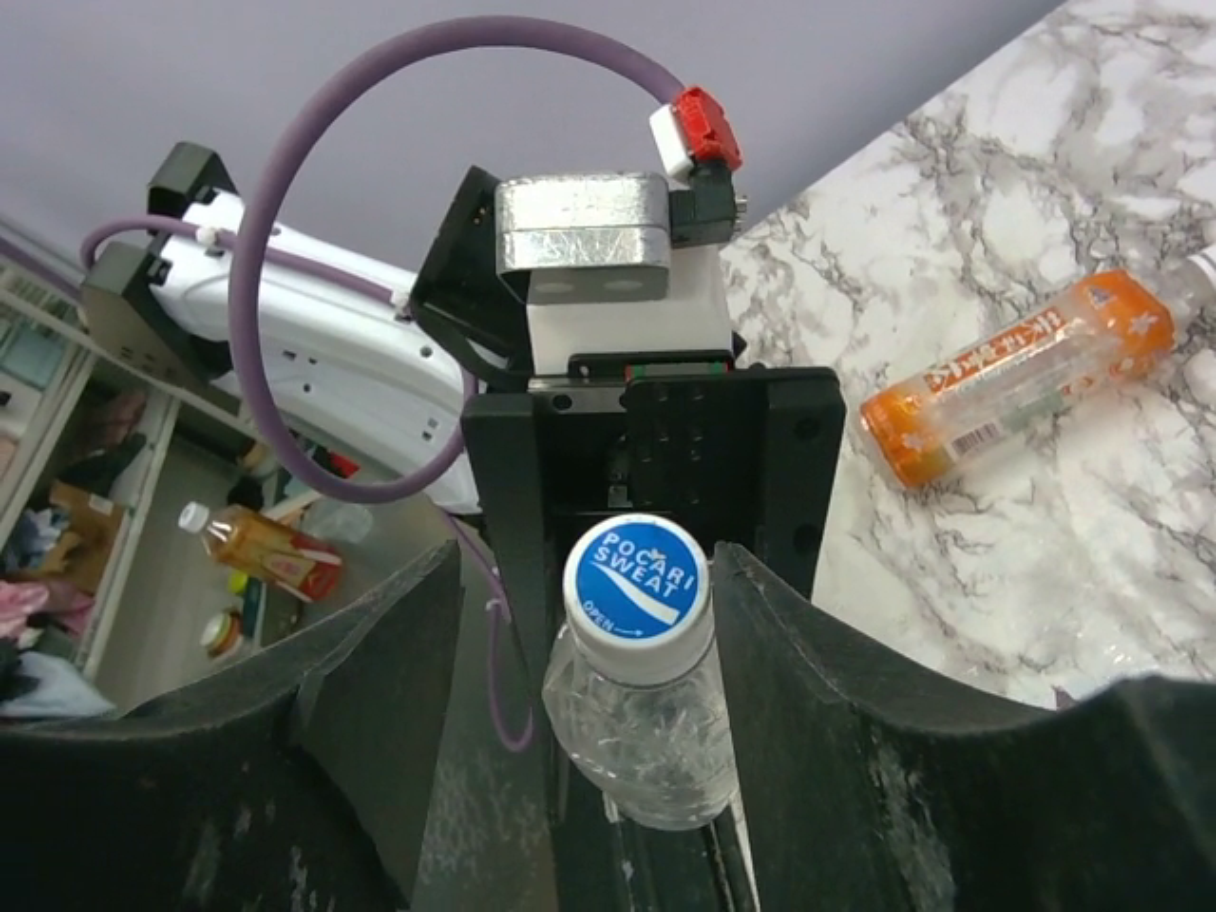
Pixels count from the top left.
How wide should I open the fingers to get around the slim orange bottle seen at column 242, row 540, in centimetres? 6.4 centimetres.
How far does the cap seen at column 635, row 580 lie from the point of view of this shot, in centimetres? 14.7 centimetres.
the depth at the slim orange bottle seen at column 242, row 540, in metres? 0.829 metres.
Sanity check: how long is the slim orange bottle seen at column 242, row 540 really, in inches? 7.5 inches.
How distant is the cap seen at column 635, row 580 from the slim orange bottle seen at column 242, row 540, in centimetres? 80.5 centimetres.
